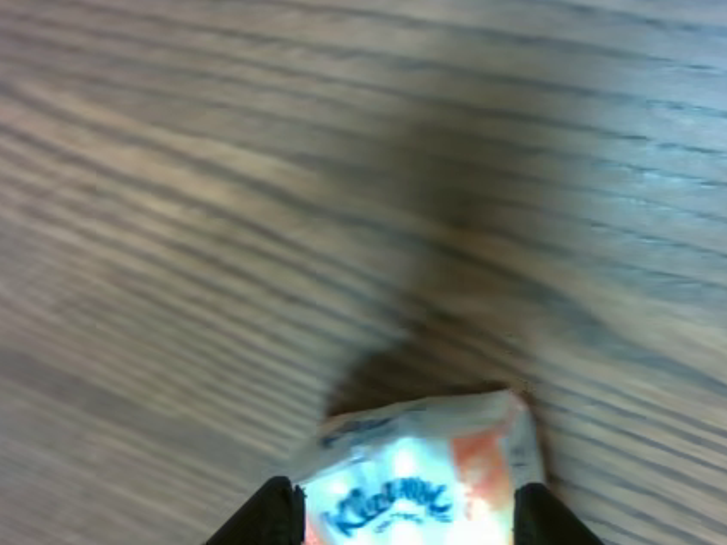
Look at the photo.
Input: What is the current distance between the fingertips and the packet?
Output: 1.6 cm.
